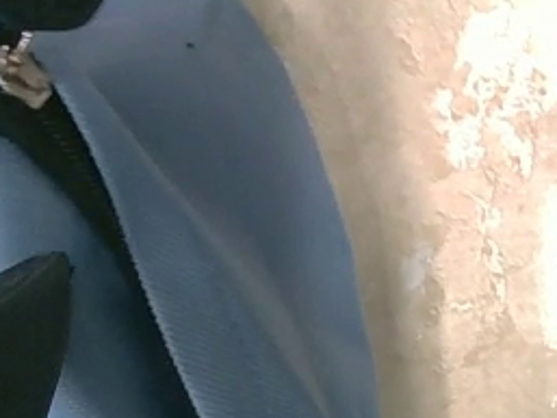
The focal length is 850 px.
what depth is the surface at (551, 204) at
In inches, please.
11.6

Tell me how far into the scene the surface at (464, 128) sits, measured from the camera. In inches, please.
11.5

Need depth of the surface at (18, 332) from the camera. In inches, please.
5.1

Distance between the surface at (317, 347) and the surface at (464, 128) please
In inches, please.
4.2

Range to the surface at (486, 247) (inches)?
11.9

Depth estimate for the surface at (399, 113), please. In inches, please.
11.6

